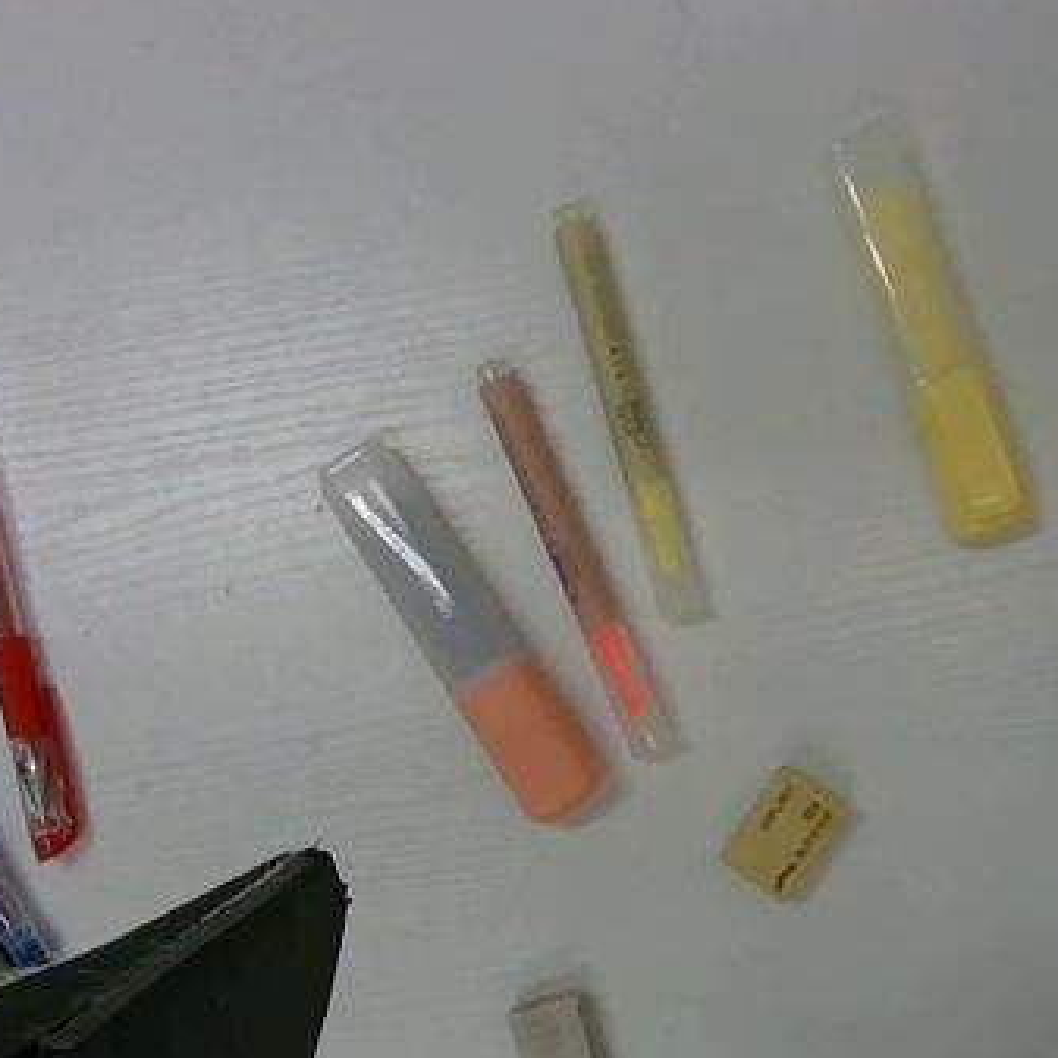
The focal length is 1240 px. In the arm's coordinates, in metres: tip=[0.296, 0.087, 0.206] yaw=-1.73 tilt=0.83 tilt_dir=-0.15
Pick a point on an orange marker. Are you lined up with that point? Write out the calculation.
Orange marker: at (529, 729)
Going straight down, the gripper lands at: (717, 766)
Offset right in the picture ≈ -0.051 m
Offset up in the picture ≈ 0.011 m
Picture right, in the arm's axes = (cos(yaw), sin(yaw)) = (cos(-1.73), sin(-1.73)) = (-0.159, -0.987)
Picture up, in the arm's axes = (-sin(yaw), cos(yaw)) = (0.987, -0.159)
Move = offset right · picture right + offset up · picture up = -0.051 · (-0.159, -0.987) + 0.011 · (0.987, -0.159) = (0.019, 0.049) m
Target = tip + move = (0.296, 0.087) + (0.019, 0.049) = (0.315, 0.136) m
Length of the move = √(0.019² + 0.049²) = 0.053 m
Lined up (within 0.02 m)? 0.053 ≥ 0.02, so no
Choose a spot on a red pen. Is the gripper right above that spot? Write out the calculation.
Red pen: at (32, 723)
Going straight down, the gripper lands at: (717, 766)
Offset right in the picture ≈ -0.197 m
Offset up in the picture ≈ 0.014 m
Picture right, in the arm's axes = (cos(yaw), sin(yaw)) = (cos(-1.73), sin(-1.73)) = (-0.159, -0.987)
Picture up, in the arm's axes = (-sin(yaw), cos(yaw)) = (0.987, -0.159)
Move = offset right · picture right + offset up · picture up = -0.197 · (-0.159, -0.987) + 0.014 · (0.987, -0.159) = (0.045, 0.192) m
Target = tip + move = (0.296, 0.087) + (0.045, 0.192) = (0.341, 0.279) m
Length of the move = √(0.045² + 0.192²) = 0.197 m
Lined up (within 0.02 m)? 0.197 ≥ 0.02, so no
